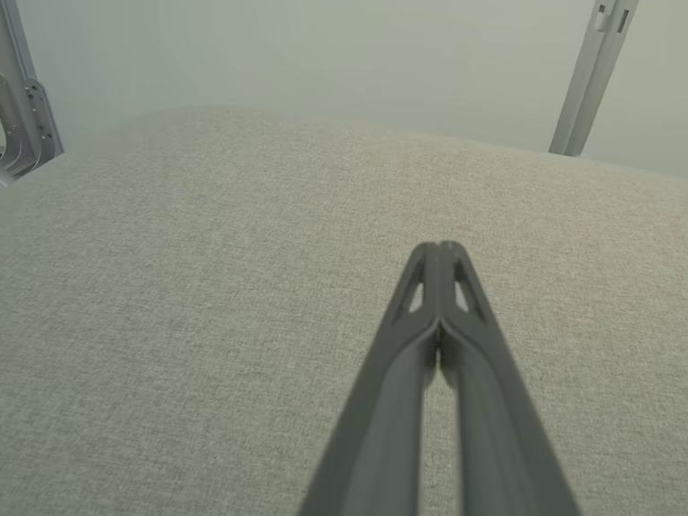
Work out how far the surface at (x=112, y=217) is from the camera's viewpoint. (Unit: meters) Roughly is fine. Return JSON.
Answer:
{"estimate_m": 0.33}
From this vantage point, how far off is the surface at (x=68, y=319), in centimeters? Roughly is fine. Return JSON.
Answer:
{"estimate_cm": 26}
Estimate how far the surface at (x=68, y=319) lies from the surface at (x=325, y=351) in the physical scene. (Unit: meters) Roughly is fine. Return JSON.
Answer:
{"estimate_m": 0.14}
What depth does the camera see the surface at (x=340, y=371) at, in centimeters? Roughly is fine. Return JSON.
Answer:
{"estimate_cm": 23}
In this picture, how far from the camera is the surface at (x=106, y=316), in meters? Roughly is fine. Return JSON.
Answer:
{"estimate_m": 0.26}
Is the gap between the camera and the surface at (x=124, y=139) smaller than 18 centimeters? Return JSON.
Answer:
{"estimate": false}
